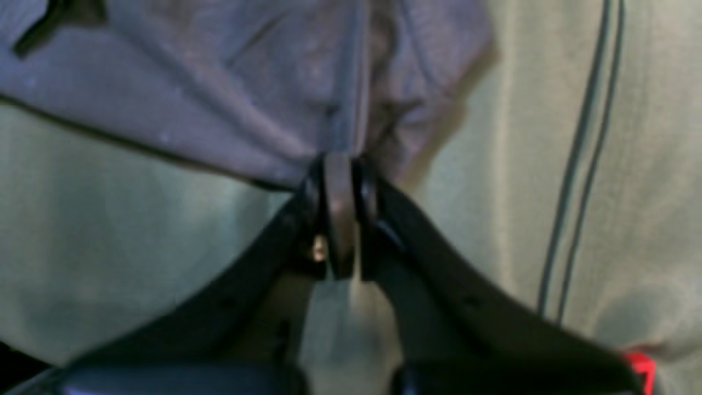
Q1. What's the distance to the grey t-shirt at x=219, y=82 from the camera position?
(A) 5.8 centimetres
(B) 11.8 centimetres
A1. (B) 11.8 centimetres

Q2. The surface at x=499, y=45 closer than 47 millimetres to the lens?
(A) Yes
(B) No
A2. (B) No

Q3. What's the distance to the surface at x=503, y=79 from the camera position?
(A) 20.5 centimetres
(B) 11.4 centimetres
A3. (B) 11.4 centimetres

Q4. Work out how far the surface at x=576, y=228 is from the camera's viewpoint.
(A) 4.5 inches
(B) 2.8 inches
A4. (A) 4.5 inches

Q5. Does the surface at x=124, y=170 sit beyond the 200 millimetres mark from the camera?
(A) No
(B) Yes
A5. (A) No

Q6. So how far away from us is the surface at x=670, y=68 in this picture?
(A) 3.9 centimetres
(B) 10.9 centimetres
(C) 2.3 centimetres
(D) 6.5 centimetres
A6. (B) 10.9 centimetres

